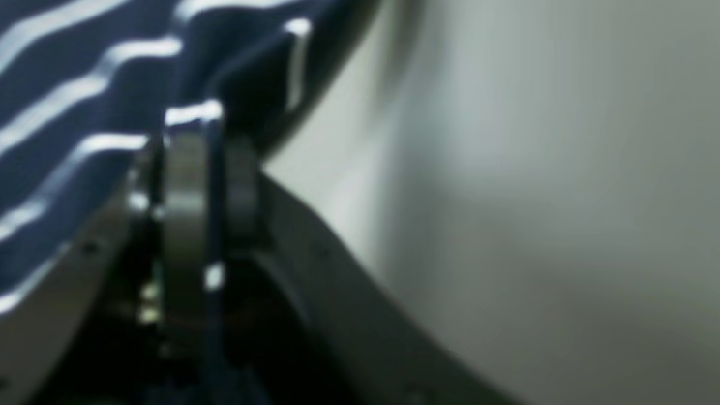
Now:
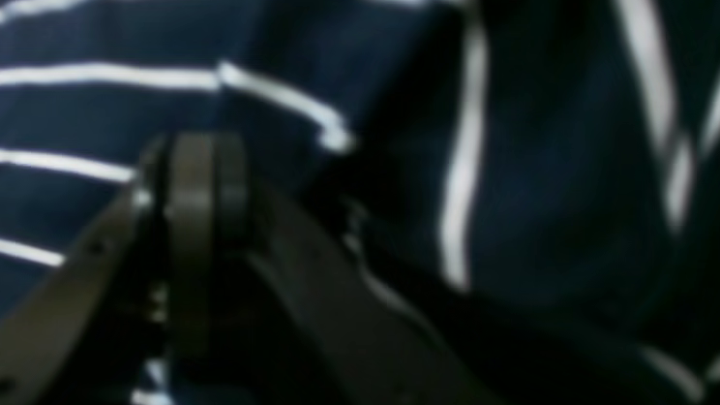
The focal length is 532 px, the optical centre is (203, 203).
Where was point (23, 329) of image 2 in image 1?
on the gripper
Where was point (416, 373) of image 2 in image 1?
on the gripper
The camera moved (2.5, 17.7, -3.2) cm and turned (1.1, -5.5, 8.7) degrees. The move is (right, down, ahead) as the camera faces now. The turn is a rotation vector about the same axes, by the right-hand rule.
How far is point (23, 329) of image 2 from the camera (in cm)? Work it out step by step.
Same point in image 1: it moves with the camera, so can't triangulate
Depth: about 6.7 cm
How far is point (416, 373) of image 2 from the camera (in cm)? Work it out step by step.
Same point in image 1: it moves with the camera, so can't triangulate
Depth: about 6.1 cm
